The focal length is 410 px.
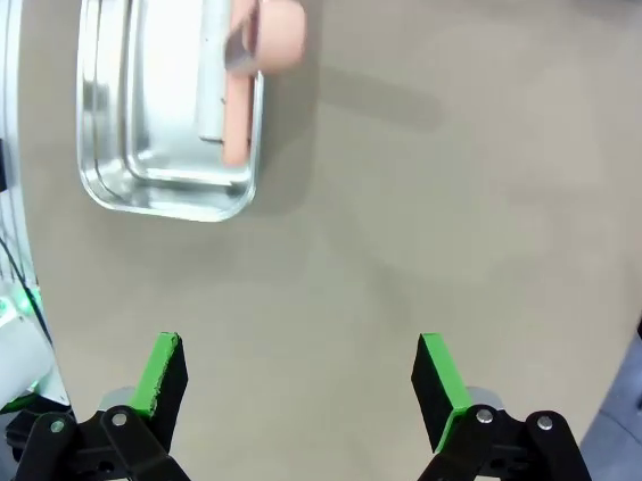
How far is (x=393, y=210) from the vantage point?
0.970 ft

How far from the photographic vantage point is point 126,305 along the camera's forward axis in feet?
1.128

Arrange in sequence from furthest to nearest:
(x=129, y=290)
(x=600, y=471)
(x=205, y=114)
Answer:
(x=600, y=471) > (x=129, y=290) > (x=205, y=114)

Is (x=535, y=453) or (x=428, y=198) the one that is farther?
(x=428, y=198)

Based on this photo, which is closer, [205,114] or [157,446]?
[157,446]

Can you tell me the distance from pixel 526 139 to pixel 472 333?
16.2 centimetres

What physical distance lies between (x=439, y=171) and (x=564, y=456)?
0.233 m

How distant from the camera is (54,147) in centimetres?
29.9

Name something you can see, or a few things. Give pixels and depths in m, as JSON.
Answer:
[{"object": "pan", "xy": [161, 181], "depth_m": 0.294}]

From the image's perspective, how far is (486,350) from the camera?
327mm

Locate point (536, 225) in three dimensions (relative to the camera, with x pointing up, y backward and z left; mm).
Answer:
(11, -289, -166)

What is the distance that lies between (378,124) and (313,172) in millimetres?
57

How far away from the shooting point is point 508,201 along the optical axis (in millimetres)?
285

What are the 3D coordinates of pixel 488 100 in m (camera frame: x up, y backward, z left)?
(0.098, -0.263, -0.118)

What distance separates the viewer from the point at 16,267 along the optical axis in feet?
1.662

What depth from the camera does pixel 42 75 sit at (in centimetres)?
27.9

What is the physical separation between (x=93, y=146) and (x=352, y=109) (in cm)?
18.2

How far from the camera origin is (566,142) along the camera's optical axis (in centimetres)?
26.6
